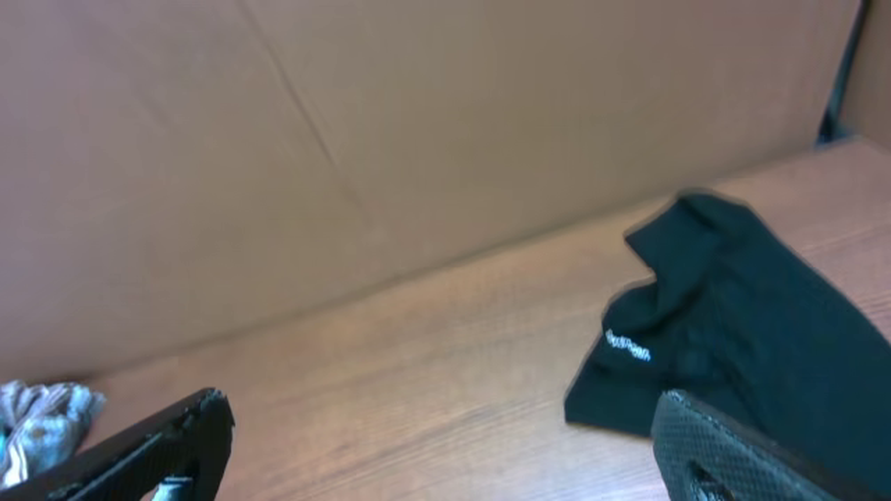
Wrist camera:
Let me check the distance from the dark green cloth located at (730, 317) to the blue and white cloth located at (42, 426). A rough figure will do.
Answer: about 92 cm
